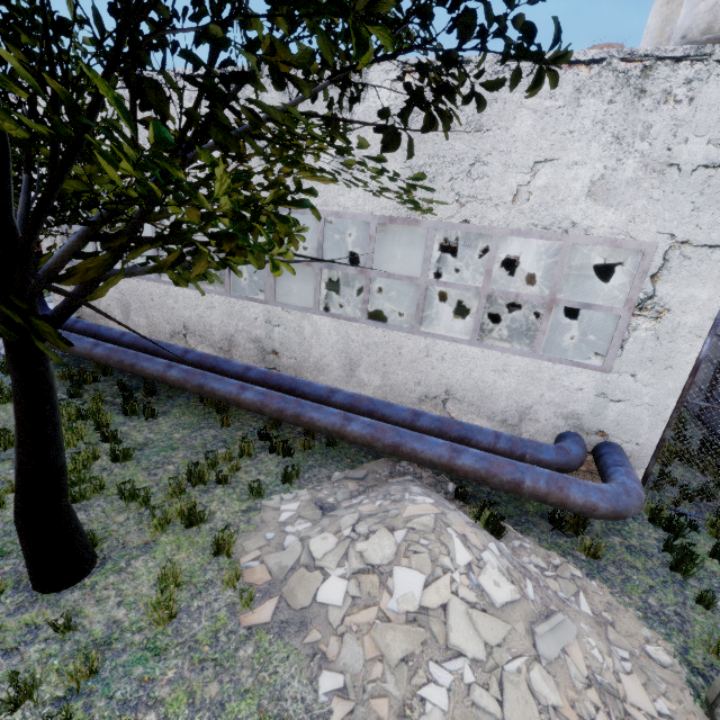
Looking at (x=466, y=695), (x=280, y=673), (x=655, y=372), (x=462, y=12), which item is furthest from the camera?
(x=655, y=372)

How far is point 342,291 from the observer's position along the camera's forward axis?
10414 mm

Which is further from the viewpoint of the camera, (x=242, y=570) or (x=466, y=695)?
(x=242, y=570)

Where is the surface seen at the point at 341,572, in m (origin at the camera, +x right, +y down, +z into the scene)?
(-0.25, 2.88, 4.89)

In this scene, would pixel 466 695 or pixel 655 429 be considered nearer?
pixel 466 695

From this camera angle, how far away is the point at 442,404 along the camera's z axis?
28.3 ft

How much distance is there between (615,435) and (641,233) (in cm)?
397

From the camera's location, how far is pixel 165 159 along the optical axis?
233 centimetres

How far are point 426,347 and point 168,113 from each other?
6404mm

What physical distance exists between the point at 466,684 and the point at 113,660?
4.00m

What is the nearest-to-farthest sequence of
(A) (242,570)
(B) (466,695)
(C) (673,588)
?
(B) (466,695), (A) (242,570), (C) (673,588)

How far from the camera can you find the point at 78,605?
4.67 metres

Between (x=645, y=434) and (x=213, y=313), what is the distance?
1086 cm

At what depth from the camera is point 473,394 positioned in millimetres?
8289

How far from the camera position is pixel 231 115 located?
27.8 feet

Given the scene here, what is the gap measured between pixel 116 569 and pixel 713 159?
1104 centimetres

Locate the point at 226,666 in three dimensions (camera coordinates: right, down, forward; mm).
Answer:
(-1559, 3586, 4211)

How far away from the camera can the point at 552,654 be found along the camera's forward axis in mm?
4441

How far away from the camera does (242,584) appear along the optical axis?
5.16m

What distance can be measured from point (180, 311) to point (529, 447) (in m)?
10.0

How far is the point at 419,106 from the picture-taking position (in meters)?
3.09

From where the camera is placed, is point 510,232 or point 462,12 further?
point 510,232

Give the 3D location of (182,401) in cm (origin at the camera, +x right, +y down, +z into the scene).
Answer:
(-483, 112, 981)
